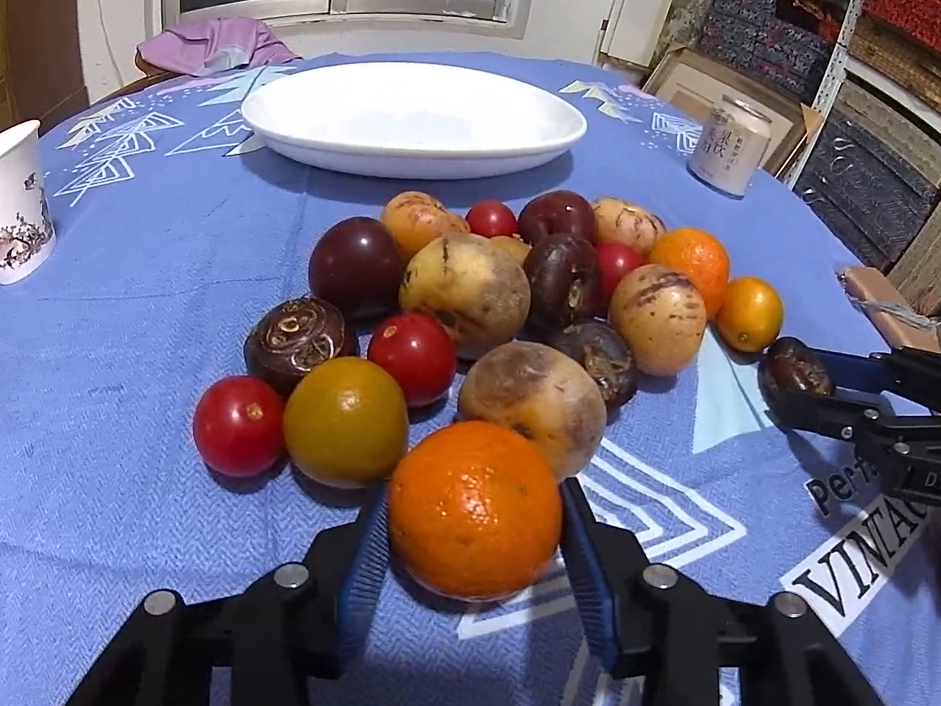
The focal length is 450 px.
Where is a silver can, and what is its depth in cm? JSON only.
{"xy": [736, 135], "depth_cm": 31.4}
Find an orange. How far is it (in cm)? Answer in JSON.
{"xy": [474, 506], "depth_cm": 9.5}
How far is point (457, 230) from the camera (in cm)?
18.4
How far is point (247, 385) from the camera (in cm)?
11.9
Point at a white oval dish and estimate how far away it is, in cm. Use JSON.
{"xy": [380, 118], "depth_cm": 31.6}
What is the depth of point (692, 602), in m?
0.066
